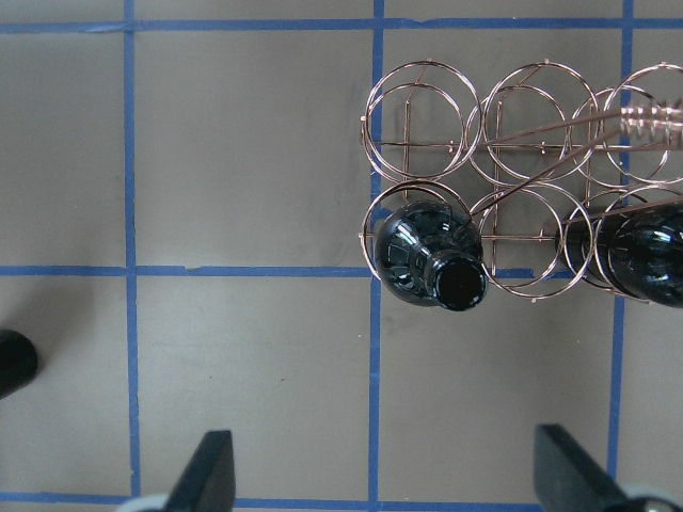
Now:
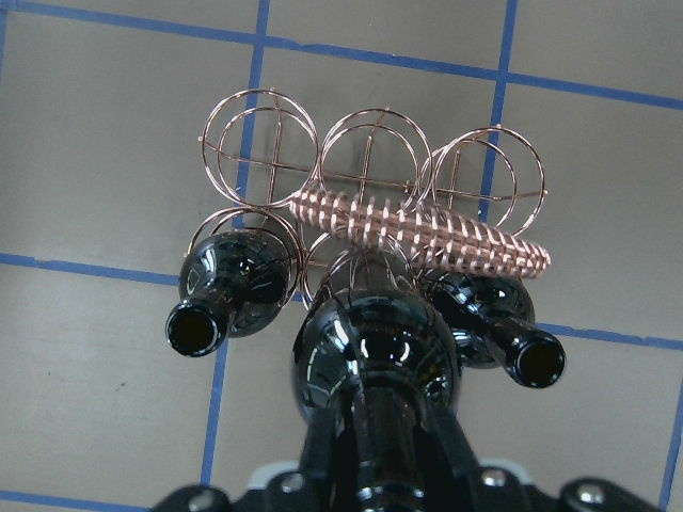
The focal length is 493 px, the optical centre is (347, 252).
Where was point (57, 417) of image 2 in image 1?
[223, 419]
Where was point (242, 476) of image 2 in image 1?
[410, 456]
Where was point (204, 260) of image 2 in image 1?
[400, 234]
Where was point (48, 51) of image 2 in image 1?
[176, 65]
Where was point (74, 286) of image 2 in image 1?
[226, 289]
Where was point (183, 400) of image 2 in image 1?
[342, 388]
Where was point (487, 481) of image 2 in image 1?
on the gripper
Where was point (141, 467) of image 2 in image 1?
[309, 459]
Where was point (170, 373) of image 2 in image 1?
[327, 364]
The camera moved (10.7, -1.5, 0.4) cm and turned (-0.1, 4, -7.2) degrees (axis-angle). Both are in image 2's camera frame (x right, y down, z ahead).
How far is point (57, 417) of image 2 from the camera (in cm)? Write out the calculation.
Match in image 1: (223, 419)
Lens distortion: small
Without the rotation = (223, 419) rotated by (0.1, -4, 7.2) degrees = (165, 402)
Disparity in x = 165 − 57 = 108 px
Pixels from centre = 165 − 347 = -182 px
Depth = (focal length × move right − pixels from centre × move ahead) / disparity = (493 × 10.7 − (-182) × 0.4) / 108 = (5275.1 − (-72.8)) / 108 = 5347.9 / 108 = 49.5 cm
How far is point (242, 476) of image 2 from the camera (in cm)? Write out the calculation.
Match in image 1: (410, 456)
Lens distortion: small
Without the rotation = (410, 456) rotated by (0.1, -4, 7.2) degrees = (350, 458)
Disparity in x = 350 − 242 = 108 px
Pixels from centre = 350 − 347 = 3 px
Depth = (focal length × move right − pixels from centre × move ahead) / disparity = (493 × 10.7 − 3 × 0.4) / 108 = (5275.1 − 1.2) / 108 = 5273.9 / 108 = 48.8 cm
